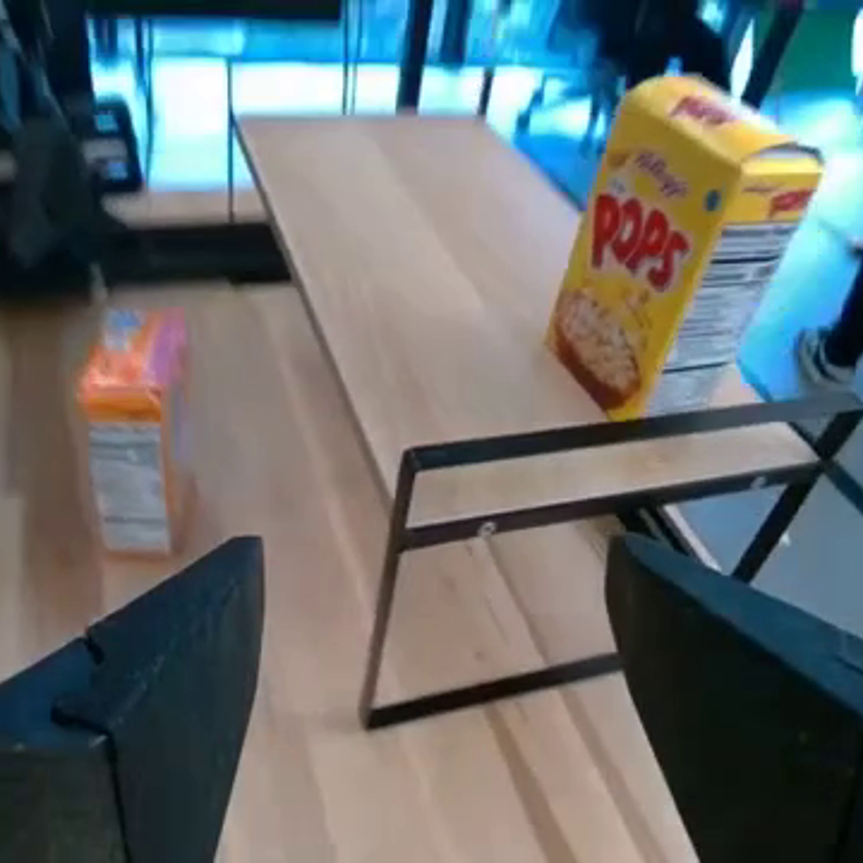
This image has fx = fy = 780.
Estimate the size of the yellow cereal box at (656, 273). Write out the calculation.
Real size ≈ 12.9 cm
Opposite edges: (596, 398), (739, 103)
Size in the image = √((739 - 596)² + (398 - 103)²) = 328 px
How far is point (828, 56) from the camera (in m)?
3.267
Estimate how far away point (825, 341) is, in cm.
217.8
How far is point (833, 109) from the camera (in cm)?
378.3
